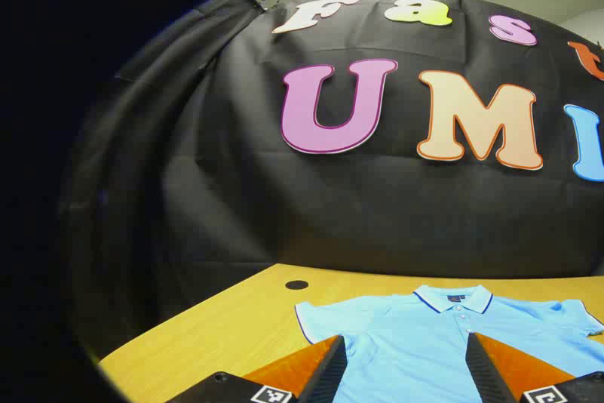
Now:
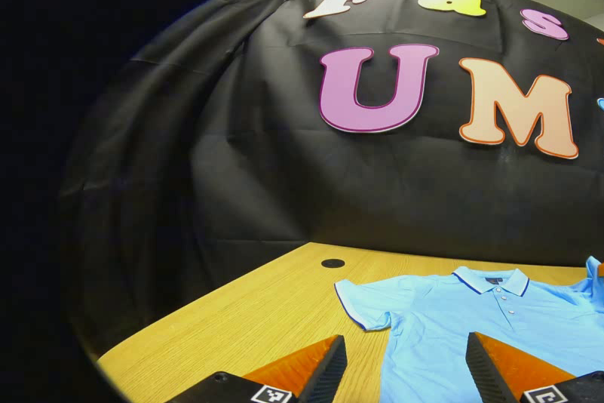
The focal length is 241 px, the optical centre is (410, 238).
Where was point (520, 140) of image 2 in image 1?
[480, 154]
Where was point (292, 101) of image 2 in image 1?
[255, 122]
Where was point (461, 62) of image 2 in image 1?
[421, 75]
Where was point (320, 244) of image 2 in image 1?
[287, 265]
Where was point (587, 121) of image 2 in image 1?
[552, 129]
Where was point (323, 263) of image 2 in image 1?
[287, 284]
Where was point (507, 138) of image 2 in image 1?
[467, 153]
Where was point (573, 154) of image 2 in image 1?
[537, 165]
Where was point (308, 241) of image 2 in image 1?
[275, 262]
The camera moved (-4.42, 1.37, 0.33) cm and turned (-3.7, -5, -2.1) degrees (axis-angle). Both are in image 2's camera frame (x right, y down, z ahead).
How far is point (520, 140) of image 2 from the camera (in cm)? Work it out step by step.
In image 1: (480, 154)
Lens distortion: too large to triangulate
Estimated depth ≈ 50.0 cm
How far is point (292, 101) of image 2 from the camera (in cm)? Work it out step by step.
In image 1: (255, 122)
Lens distortion: too large to triangulate
Estimated depth ≈ 49.4 cm
